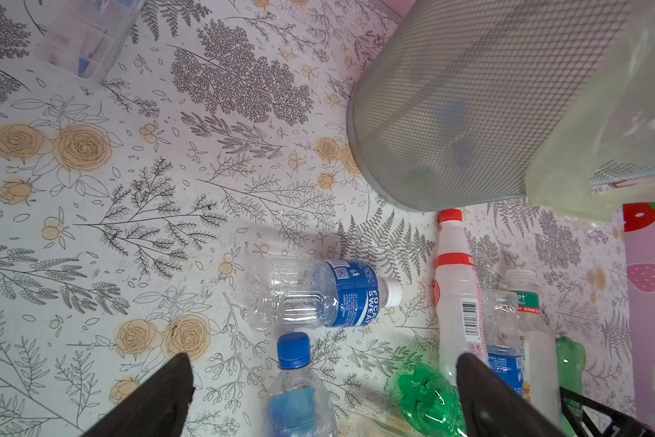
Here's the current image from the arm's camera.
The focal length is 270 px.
### If the robot pushed the blue-labelled bottle at column 331, row 305 sideways toward the green bottle at column 431, row 408, would it push to the right or left, as seen by the camera?
right

### Put a dot at the midpoint of the green bottle at column 431, row 408 and the blue-labelled bottle at column 331, row 305: is the blue-labelled bottle at column 331, row 305 to the dot's right or left?
left

